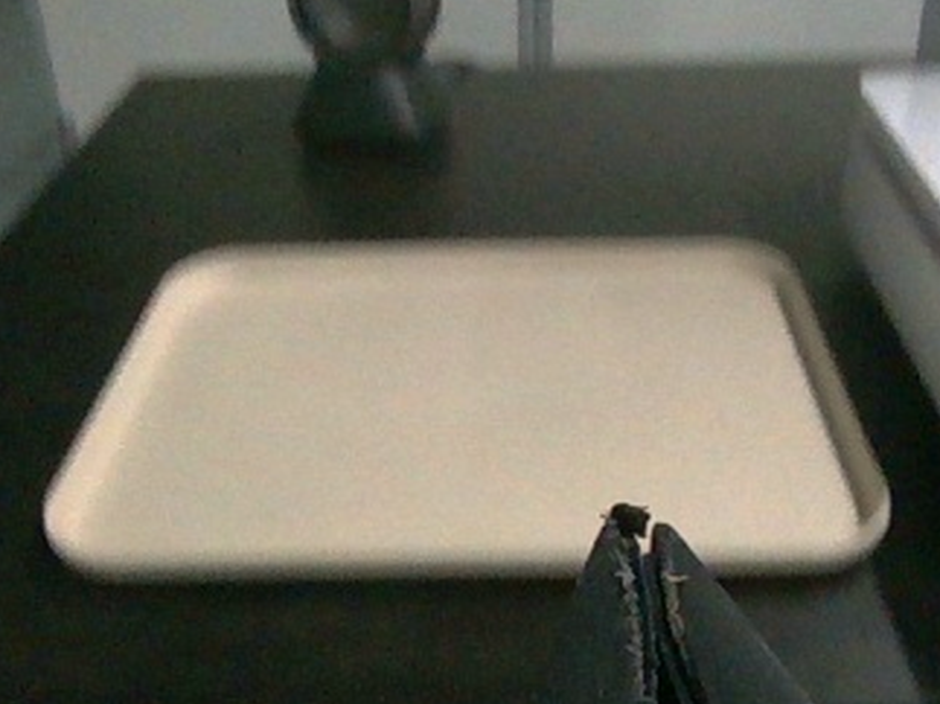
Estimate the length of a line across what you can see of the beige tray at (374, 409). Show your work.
Physical size: about 30.5 cm
Edges: (90, 413), (846, 404)
Size in pixels = sqrt((846 - 90)^2 + (413 - 404)^2) = 756 px
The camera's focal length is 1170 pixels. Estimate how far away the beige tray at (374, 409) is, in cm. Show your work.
Distance = focal length * physical size / size in pixels = 1170 * 30.5 / 756 = 47.2 cm
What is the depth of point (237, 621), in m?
0.390
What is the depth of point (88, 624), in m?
0.390
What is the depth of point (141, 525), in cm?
42.7
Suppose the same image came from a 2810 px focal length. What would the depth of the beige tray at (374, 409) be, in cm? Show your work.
Distance = focal length * physical size / size in pixels = 2810 * 30.5 / 756 = 113.4 cm
